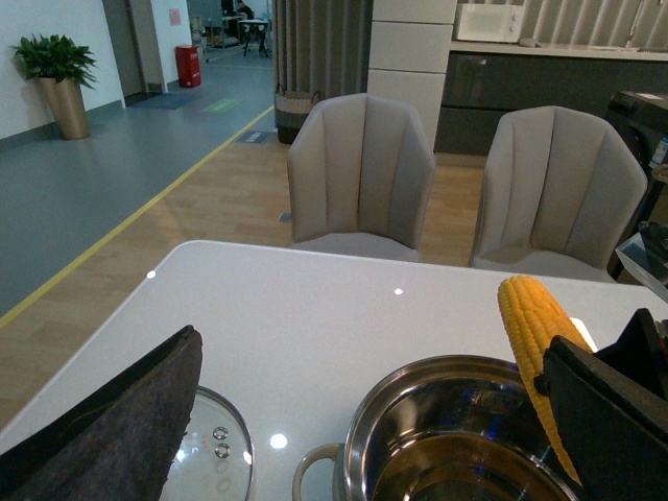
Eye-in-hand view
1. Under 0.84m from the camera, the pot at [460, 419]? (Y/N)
Y.
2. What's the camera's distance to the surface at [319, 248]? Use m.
1.425m.
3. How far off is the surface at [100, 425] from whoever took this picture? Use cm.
6.7cm.
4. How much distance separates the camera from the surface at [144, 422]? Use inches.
3.0in.
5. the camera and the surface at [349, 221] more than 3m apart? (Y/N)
N.
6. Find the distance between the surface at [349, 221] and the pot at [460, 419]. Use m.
1.163m.
